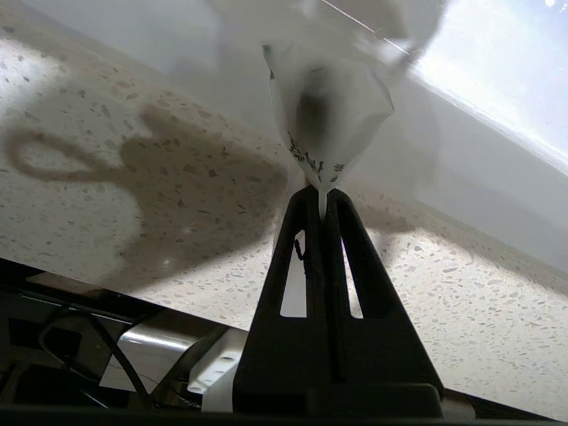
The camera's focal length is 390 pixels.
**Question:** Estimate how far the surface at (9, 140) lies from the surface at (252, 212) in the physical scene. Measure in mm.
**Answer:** ~90 millimetres

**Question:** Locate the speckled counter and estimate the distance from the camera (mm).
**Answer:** (115, 178), 147 millimetres

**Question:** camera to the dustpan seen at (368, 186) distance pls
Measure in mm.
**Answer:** This photo doesn't show any dustpan.

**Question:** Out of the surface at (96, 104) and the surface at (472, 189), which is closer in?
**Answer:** the surface at (96, 104)

